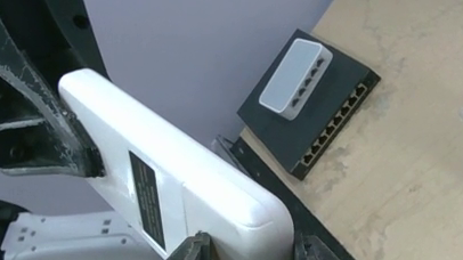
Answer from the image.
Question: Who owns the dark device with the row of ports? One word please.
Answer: Unknown

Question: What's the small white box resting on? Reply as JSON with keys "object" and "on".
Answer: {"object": "small white box", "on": "larger dark box with a row of ports"}

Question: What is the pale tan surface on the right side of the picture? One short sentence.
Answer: It looks like a worn tabletop or similar flat surface.

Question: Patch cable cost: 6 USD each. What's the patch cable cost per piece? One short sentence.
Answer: Each patch cable costs 6 USD.

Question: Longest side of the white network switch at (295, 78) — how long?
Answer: roughly 10.6 cm

